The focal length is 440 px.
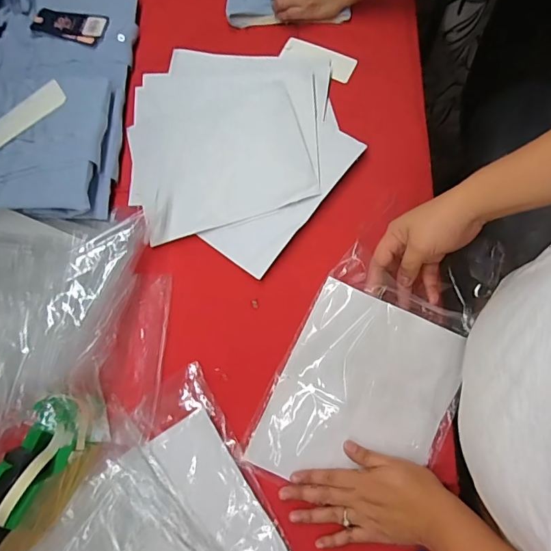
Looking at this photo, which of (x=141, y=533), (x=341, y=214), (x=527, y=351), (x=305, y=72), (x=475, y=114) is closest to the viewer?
(x=527, y=351)

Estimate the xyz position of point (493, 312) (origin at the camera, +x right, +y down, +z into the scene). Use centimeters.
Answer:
(21.3, 3.6, 40.4)

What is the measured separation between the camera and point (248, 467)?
54.0 cm

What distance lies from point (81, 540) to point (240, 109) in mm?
608

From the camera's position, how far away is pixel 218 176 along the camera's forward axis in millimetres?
659

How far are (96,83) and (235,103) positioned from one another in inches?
7.72

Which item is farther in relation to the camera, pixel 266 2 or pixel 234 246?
pixel 266 2

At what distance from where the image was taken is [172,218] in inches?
25.72

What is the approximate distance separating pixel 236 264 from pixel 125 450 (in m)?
0.281

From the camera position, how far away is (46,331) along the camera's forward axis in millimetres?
553

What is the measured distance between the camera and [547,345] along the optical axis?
10.47 inches

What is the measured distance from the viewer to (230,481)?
0.538m

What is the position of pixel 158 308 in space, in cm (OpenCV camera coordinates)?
(-15.9, 4.7, 61.9)

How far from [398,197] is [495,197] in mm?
200

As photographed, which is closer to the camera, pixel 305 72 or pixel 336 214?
pixel 336 214

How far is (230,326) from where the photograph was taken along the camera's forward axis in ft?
1.973

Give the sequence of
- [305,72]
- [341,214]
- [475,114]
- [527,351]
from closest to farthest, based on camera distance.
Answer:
[527,351] < [341,214] < [305,72] < [475,114]

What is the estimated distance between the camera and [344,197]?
2.065ft

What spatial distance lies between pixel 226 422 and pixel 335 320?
19.3cm

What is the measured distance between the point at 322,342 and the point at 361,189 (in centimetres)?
24.0

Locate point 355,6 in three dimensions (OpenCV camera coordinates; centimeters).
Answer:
(13.6, -44.0, 72.2)

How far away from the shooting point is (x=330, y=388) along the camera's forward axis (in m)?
0.529

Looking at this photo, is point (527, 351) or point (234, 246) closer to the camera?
point (527, 351)
